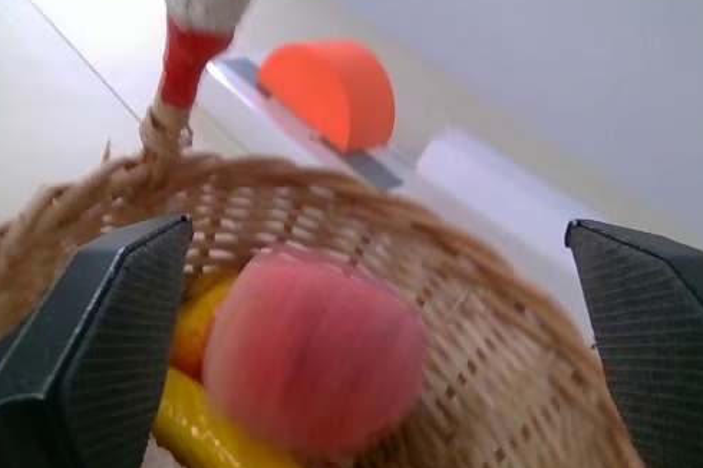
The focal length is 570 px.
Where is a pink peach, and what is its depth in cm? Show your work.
Position in the image: (317, 353)
Edge pixels: (235, 276), (385, 431)
Size in the image = √((385 - 235)² + (431 - 276)²) = 216 px
True size ≈ 7.1 cm
Depth = focal length · true size / size in the image = 570 · 7.1 / 216 = 18.7 cm
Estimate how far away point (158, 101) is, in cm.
18.4
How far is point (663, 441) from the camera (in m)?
0.074
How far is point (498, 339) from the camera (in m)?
0.217
